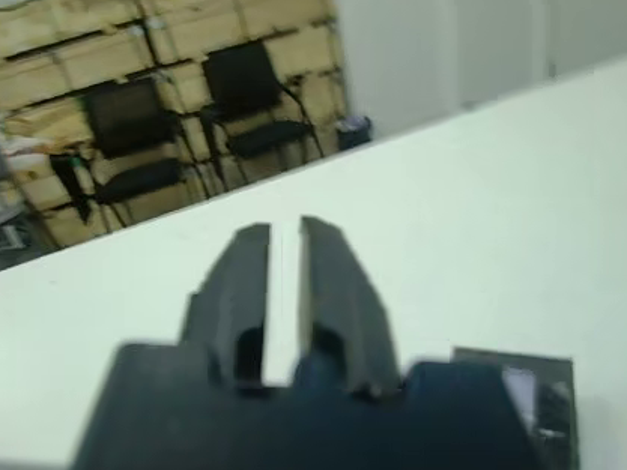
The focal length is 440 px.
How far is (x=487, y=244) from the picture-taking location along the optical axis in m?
0.374

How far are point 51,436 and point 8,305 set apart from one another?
25.5 cm

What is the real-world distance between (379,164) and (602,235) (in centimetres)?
28.8

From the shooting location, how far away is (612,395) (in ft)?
0.749

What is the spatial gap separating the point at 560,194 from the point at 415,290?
0.185 m

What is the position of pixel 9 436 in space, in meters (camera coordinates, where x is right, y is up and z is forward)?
(-0.217, -0.143, 0.291)

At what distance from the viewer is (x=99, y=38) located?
2538mm

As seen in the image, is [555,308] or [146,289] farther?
[146,289]

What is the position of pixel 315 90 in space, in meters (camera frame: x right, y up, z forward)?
(0.005, 0.913, 2.909)

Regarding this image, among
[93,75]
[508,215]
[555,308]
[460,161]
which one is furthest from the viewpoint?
[93,75]

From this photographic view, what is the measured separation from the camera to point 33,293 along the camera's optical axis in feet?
1.594

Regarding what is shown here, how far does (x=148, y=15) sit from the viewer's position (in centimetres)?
258.6

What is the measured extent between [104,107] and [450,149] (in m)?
2.311

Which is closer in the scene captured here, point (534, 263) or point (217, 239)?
point (534, 263)

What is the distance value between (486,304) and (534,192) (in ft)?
0.571

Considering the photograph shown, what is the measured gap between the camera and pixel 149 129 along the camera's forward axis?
8.188 feet

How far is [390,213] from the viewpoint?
0.459 m

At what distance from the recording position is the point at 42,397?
32.1 cm

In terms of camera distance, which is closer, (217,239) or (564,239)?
(564,239)

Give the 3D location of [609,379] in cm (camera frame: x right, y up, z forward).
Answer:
(15.6, -7.6, 23.8)

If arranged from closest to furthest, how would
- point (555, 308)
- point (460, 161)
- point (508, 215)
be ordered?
point (555, 308), point (508, 215), point (460, 161)

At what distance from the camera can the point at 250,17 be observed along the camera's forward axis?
2.697 meters

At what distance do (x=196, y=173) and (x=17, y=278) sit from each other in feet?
7.115
